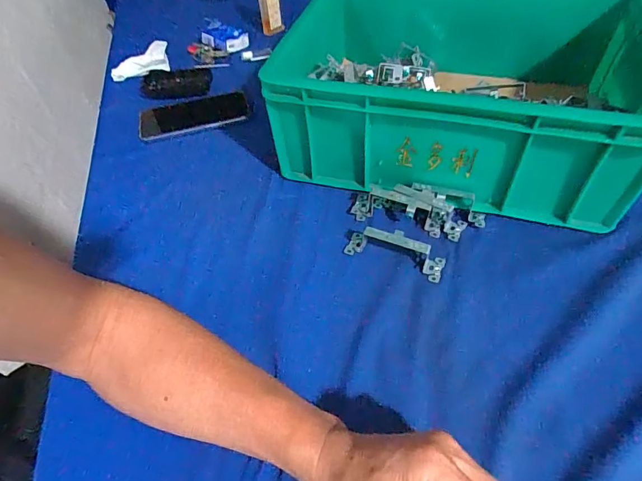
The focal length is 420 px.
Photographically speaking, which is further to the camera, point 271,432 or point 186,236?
point 186,236

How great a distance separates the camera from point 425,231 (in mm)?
480

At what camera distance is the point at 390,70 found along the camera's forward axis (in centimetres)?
56.6

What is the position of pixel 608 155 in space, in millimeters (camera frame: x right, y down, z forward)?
(267, -79, 390)

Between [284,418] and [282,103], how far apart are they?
0.313 metres

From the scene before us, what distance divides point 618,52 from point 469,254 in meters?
0.359

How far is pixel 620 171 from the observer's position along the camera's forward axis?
1.317 ft

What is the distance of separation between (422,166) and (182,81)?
1.419ft

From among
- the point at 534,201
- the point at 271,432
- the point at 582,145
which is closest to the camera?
the point at 271,432

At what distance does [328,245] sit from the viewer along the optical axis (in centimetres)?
48.1

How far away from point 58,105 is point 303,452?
103.7 cm

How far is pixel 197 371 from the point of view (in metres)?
0.322

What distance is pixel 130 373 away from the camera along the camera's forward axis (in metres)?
0.328

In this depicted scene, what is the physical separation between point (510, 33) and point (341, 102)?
36.1 cm

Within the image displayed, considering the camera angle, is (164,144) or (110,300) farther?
(164,144)

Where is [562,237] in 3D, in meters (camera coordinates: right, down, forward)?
(0.264, -0.003, 0.458)

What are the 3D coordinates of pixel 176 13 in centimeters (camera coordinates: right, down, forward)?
(-40.4, -63.7, 117.3)

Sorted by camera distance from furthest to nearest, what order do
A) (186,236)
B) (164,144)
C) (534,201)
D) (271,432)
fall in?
(164,144) → (186,236) → (534,201) → (271,432)

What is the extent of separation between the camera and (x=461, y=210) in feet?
1.579

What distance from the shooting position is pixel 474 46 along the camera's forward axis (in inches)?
25.71

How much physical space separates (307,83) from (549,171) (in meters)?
0.262

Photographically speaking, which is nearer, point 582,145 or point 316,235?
point 582,145

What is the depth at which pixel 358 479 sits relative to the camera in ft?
0.859
